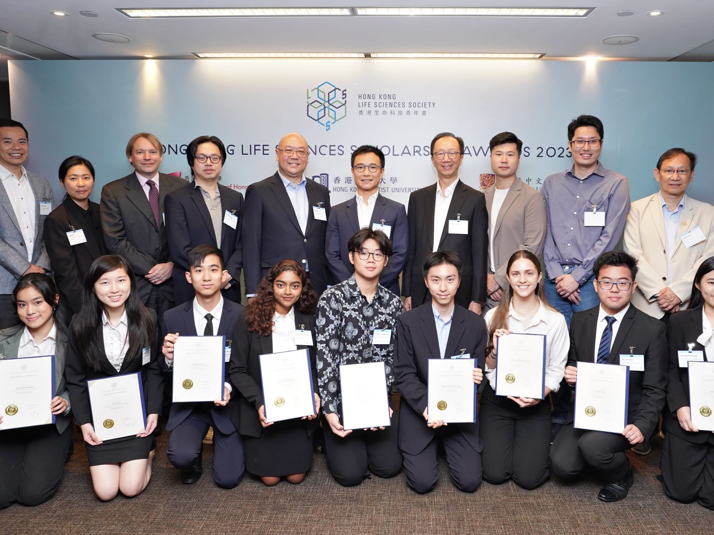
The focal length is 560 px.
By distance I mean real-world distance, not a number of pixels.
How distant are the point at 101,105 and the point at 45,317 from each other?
8.87ft

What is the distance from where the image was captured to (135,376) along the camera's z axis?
123 inches

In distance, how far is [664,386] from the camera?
306cm

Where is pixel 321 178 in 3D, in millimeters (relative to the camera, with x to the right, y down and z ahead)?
(-325, -823, 5163)

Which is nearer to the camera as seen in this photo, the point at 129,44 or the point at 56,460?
the point at 56,460

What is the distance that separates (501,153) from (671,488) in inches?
95.2

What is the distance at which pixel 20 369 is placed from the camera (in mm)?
3025

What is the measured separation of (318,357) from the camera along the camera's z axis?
10.8 feet

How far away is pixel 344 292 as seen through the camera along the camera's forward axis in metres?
3.32

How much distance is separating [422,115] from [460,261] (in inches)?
87.5

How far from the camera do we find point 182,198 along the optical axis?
4.21m

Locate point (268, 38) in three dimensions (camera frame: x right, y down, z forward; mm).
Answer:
(-696, -1804, 4434)

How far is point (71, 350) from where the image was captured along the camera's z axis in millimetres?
3225

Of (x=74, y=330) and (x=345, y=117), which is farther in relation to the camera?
(x=345, y=117)

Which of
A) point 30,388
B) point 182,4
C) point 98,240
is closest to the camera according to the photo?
point 30,388

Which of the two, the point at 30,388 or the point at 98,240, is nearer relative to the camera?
the point at 30,388

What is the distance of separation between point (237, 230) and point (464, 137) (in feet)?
7.22

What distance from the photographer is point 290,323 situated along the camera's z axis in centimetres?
335

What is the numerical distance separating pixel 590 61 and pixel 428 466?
12.6ft

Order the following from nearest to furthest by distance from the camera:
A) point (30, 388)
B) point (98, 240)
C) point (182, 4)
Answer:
point (30, 388)
point (182, 4)
point (98, 240)

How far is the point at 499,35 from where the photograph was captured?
4.23 metres

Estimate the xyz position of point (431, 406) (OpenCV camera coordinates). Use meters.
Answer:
(0.41, 0.76, 3.04)

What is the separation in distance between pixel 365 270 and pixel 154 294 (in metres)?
1.89
